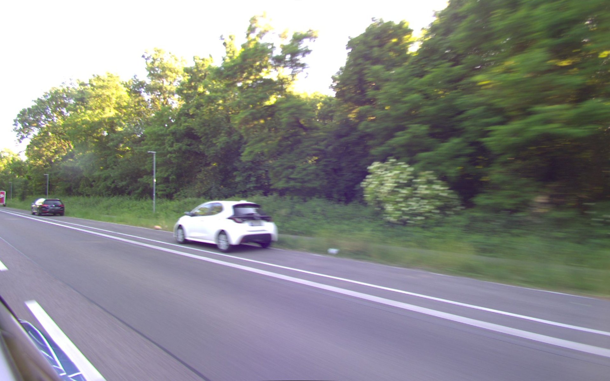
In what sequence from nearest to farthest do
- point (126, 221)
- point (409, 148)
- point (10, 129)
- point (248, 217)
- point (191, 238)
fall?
1. point (248, 217)
2. point (191, 238)
3. point (409, 148)
4. point (126, 221)
5. point (10, 129)

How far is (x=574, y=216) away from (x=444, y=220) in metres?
3.57

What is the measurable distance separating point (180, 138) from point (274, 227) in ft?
83.3

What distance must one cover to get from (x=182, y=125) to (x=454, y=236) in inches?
986

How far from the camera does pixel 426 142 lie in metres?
12.5

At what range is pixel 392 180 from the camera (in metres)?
12.5

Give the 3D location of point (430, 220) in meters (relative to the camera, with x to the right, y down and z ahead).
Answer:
(4.85, 1.13, 11.77)

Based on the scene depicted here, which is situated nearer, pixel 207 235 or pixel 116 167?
pixel 207 235

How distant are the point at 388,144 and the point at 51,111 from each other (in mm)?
68855

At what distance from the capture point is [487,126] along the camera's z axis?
35.5 ft

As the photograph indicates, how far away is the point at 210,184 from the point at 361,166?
59.8ft

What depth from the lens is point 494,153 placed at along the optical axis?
37.4 feet

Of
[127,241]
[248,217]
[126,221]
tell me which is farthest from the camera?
[126,221]

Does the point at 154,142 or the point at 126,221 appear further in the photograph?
the point at 154,142

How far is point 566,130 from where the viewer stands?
7.84 m

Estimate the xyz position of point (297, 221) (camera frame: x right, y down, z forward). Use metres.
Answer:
(-0.12, 1.56, 16.03)

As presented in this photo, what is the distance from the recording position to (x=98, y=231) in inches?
579

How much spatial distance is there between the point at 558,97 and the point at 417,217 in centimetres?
546

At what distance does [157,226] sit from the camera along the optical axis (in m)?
16.2

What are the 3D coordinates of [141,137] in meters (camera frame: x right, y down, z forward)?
(-17.93, -5.66, 35.90)

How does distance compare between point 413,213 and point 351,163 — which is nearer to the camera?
point 413,213

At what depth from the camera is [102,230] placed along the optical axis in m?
15.3

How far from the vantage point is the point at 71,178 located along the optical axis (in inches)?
2429
